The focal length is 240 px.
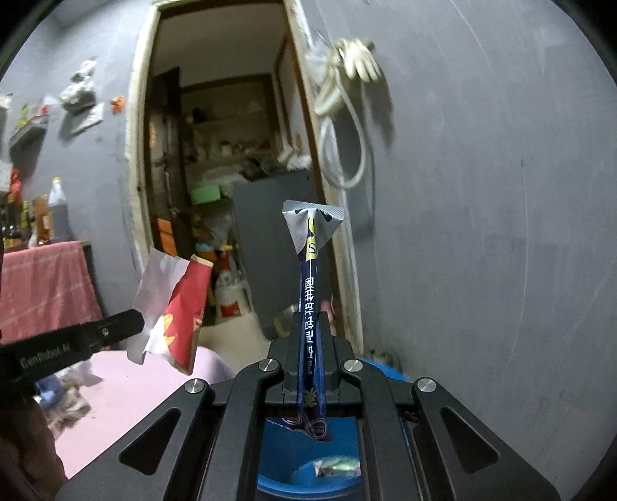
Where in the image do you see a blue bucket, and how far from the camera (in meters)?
(343, 436), 0.365 meters

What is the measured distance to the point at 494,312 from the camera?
0.391m

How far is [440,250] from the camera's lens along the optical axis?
54.8 centimetres

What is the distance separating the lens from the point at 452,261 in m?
0.510

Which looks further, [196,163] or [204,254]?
[196,163]

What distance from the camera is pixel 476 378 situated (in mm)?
439

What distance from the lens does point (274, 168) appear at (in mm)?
1295

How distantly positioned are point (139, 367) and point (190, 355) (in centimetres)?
23.2

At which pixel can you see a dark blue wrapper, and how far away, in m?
(311, 278), 0.116 m

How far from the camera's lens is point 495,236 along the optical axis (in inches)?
14.61

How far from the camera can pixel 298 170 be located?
1.182 m

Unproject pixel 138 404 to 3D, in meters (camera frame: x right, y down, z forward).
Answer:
(-0.206, 0.182, 0.193)

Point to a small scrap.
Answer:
[338, 466]

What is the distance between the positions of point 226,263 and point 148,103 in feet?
4.018

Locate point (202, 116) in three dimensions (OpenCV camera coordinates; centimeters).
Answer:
(-96.7, -130.3, 177.5)

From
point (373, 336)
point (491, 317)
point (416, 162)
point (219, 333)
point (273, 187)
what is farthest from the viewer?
point (219, 333)

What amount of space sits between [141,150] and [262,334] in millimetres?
1162

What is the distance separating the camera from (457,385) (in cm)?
51.3

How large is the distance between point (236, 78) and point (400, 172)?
81.19 inches

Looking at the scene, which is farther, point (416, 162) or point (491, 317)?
point (416, 162)
